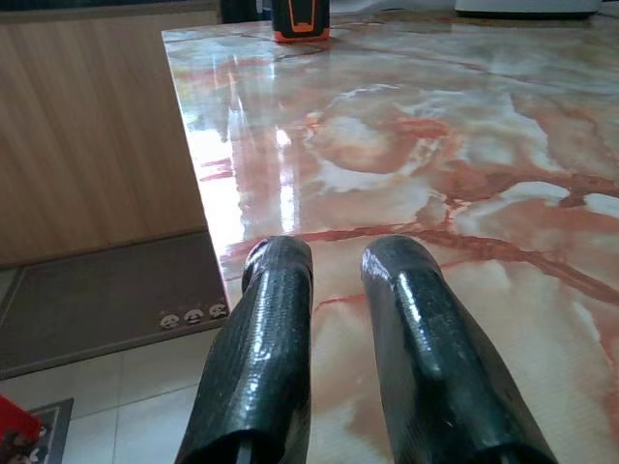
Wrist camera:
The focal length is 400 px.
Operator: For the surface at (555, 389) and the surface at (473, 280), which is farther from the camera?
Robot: The surface at (473, 280) lies farther out.
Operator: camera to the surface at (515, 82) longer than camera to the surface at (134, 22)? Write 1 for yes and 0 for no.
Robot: 0
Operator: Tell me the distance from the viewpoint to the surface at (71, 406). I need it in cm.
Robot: That's 84.1 cm.
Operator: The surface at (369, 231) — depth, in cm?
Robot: 18.1 cm.
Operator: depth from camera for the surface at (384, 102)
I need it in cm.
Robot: Estimated at 32.8 cm.
